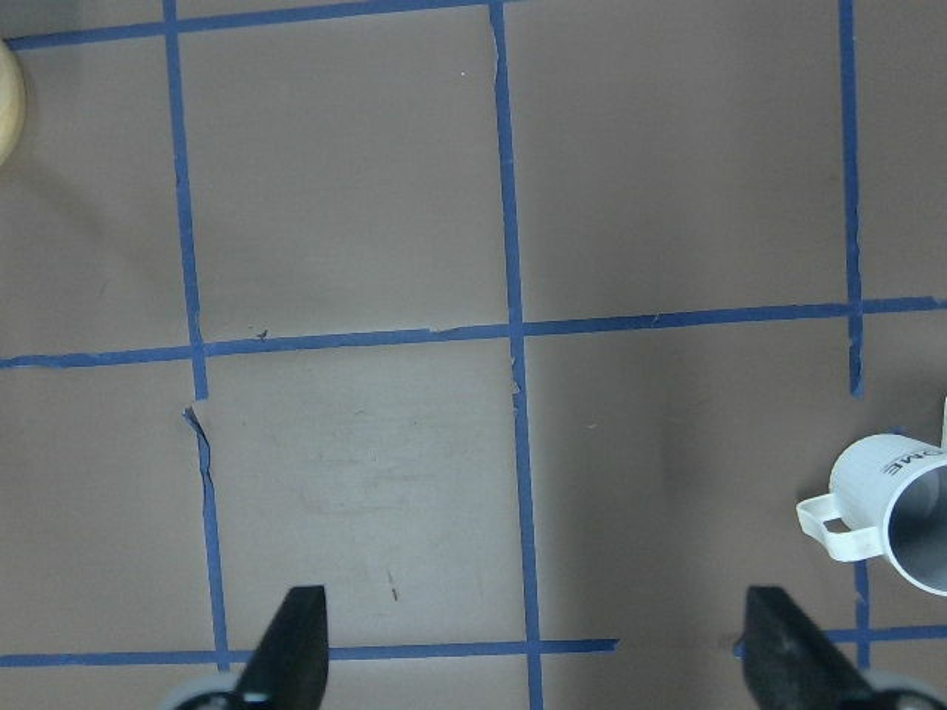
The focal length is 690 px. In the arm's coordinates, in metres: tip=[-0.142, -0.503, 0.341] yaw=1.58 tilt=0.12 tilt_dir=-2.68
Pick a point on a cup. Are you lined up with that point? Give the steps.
Cup: pixel (890, 477)
Going straight down, the gripper lands at: (523, 431)
Gap right in the image ≈ 0.225 m
Gap up in the image ≈ -0.024 m
Image right, in the arm's axes = (cos(yaw), sin(yaw)) = (cos(1.58), sin(1.58)) = (-0.009, 1.000)
Image up, in the arm's axes = (-sin(yaw), cos(yaw)) = (-1.000, -0.009)
Move = gap right × image right + gap up × image up = 0.225 × (-0.009, 1.000) + (-0.024) × (-1.000, -0.009) = (0.022, 0.225) m
New position = tip + move = (-0.142, -0.503) + (0.022, 0.225) = (-0.120, -0.278) m
Distance to move = √(0.022² + 0.225²) = 0.226 m
Lined up (within 0.02 m)? 0.226 ≥ 0.02, so no
